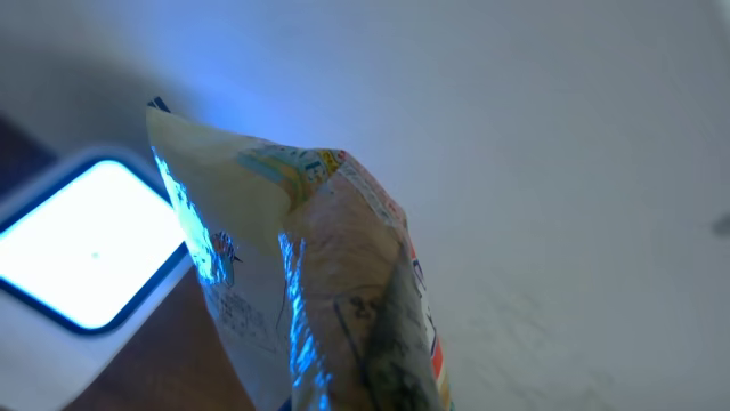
Distance from pixel (86, 164) to pixel (601, 194) in mm? A rough figure will do.
Around 302 mm
Where along the depth axis is pixel (86, 164), counting from the camera in mm? A rough figure will do.
Around 205 mm
Pixel (423, 162) and pixel (451, 88): distance in mm? A rough figure will do.
Around 49 mm
Say the depth of pixel (400, 139). I need it in mm. A rough figure will do.
Around 228 mm
How far does pixel (346, 103) lie from the point of view of this shot in mm? A rough figure will do.
Around 221 mm
Compute the norm of the vector from pixel (400, 139) to pixel (642, 246). I need it in mm. A rough figure will do.
Around 173 mm
